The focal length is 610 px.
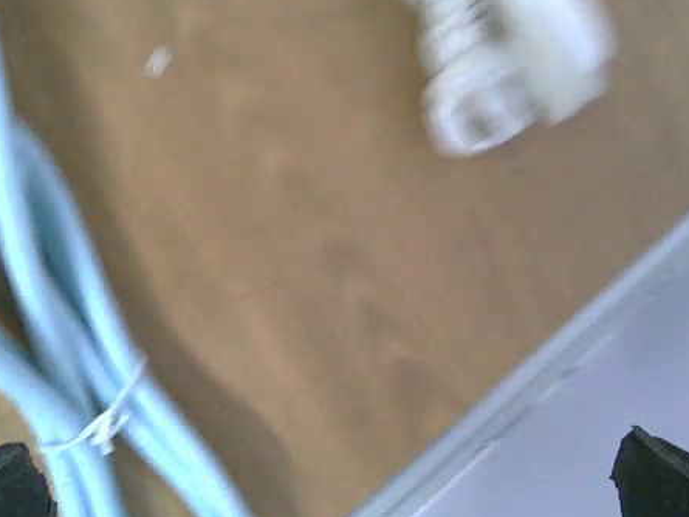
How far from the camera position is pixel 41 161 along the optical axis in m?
0.140

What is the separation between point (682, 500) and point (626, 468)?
0.014 m

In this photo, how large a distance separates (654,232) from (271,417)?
0.174 metres

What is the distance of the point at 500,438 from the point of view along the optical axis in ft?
0.774

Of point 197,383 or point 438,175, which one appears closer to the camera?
point 197,383

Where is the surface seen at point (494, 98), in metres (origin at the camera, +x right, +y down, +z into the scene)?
(0.044, -0.047, 0.180)

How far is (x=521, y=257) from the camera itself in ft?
0.736

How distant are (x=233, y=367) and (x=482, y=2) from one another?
0.421ft

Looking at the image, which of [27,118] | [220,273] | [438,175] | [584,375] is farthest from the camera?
[584,375]

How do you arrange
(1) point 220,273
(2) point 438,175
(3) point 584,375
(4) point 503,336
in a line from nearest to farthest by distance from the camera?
1. (1) point 220,273
2. (2) point 438,175
3. (4) point 503,336
4. (3) point 584,375

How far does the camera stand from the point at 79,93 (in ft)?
0.505

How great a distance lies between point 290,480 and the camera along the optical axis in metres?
0.200

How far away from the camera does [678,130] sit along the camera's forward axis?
24.7 cm

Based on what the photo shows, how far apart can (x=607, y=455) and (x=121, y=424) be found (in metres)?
0.186

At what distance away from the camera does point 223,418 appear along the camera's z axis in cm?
18.6

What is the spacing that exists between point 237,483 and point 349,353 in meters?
0.055

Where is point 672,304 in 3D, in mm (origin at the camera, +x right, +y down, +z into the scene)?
(142, 20, 264)

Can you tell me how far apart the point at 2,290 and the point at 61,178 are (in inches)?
1.28

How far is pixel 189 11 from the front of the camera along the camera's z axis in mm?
162

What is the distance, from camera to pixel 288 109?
0.584 feet

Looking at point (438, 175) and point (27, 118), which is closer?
point (27, 118)

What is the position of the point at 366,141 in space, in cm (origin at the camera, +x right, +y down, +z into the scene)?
(0.7, -3.6, 19.0)
